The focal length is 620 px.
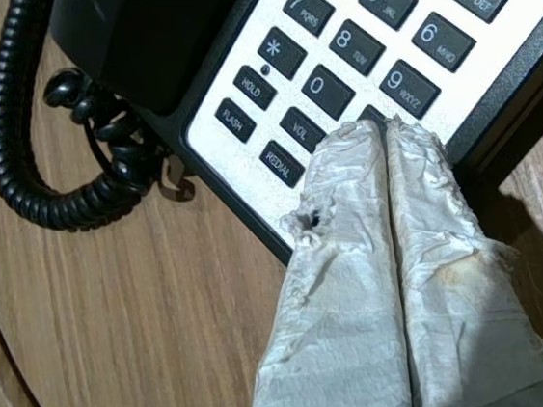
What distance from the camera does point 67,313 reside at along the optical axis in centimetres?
27.8

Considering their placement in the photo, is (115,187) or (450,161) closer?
(450,161)

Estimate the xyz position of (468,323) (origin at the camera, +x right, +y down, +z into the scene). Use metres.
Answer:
(0.025, 0.015, 0.077)

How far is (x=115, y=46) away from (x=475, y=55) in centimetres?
10.5

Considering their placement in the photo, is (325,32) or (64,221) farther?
(64,221)

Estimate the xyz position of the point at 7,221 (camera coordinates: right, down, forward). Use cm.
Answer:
(-12.2, 0.8, 30.0)

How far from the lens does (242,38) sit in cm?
19.4

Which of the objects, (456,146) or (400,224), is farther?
(456,146)

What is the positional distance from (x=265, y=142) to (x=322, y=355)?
0.121m

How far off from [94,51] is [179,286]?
0.098m

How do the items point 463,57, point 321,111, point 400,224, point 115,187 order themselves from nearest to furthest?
point 400,224, point 463,57, point 321,111, point 115,187

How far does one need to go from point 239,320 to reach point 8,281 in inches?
4.99

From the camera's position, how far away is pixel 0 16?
0.310 m

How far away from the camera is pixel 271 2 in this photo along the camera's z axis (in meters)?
0.186

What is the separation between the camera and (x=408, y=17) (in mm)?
162

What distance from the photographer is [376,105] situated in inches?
6.64

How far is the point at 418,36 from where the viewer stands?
0.160 m

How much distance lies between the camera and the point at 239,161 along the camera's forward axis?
19.8 centimetres

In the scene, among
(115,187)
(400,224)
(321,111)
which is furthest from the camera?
(115,187)

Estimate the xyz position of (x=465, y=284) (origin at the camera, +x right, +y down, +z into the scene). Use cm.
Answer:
(2.6, 1.1, 8.2)

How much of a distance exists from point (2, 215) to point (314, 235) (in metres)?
0.249

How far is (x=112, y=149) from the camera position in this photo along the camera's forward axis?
0.727ft

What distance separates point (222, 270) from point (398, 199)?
14.9 centimetres
